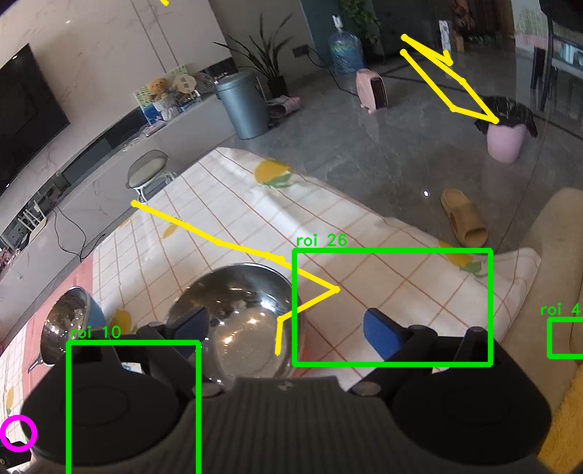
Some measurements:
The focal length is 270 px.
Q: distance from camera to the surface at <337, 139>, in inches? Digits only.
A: 50.6
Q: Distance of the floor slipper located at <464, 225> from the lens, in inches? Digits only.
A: 26.2
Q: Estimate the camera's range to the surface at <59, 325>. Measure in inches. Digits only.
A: 11.2
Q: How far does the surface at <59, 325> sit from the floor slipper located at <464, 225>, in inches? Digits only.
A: 37.3
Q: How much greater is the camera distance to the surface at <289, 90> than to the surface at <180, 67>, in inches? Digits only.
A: 20.4
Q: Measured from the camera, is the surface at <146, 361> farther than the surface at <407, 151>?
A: no
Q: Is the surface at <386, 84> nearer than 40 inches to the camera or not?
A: no
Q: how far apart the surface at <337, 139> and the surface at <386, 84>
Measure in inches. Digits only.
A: 34.2
